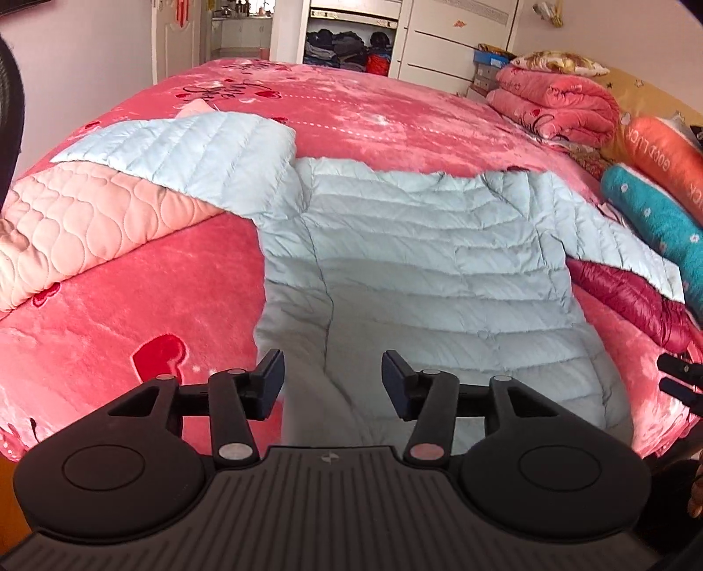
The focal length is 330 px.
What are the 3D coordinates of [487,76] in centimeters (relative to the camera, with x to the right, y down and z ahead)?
(109.1, -144.3, 181.3)

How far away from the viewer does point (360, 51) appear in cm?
211.7

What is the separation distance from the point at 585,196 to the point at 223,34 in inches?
199.63

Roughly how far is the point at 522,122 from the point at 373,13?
1.542 metres

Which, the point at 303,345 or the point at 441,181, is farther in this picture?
the point at 441,181

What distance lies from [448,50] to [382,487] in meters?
2.698

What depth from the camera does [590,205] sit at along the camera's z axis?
436mm

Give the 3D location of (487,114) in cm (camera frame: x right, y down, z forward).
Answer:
(64.8, -69.4, 114.4)

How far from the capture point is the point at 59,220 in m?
0.257

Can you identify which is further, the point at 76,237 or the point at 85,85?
the point at 85,85

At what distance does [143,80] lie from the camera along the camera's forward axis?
1749 millimetres

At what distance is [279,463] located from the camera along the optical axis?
0.057 metres

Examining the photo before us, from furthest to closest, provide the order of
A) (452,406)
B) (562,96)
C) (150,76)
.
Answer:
1. (150,76)
2. (562,96)
3. (452,406)

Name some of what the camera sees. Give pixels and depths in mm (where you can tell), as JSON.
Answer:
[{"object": "pink quilted garment", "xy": [79, 229], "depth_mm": 265}, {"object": "pink bed", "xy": [131, 307], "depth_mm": 271}, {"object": "wardrobe", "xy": [351, 39], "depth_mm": 2081}, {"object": "orange pillow", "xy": [663, 153]}]

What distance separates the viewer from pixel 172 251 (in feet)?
1.073

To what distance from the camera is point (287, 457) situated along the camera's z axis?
0.194 feet

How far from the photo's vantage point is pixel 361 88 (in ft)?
3.328

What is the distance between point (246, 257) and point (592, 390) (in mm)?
407
